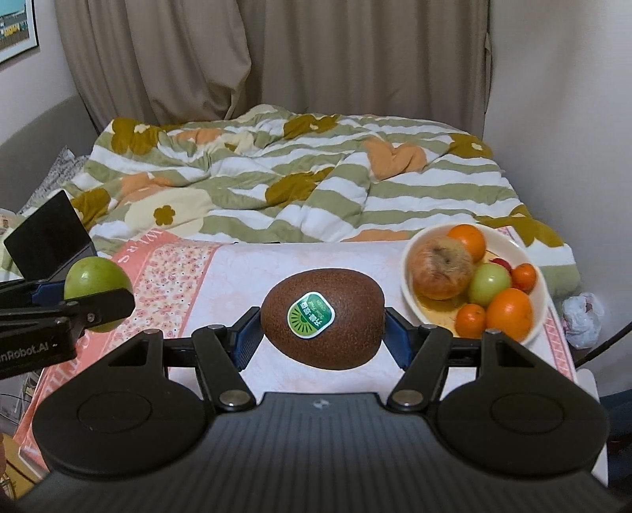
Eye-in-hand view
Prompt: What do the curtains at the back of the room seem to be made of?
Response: They seem to be made of fabric.

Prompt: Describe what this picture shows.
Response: A black gripper holds a brown oval fruit with a sticker above a cloth-covered table with a bowl of fruit, while another gripper holds a green fruit at the left and a bed stands behind.

Prompt: Can you tell me which is farther away, the pink floral cloth at pixel 312,261 or the green striped flowered quilt at pixel 300,178?
Response: the green striped flowered quilt

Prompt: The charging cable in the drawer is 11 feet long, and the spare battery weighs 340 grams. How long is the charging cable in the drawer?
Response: 11 feet

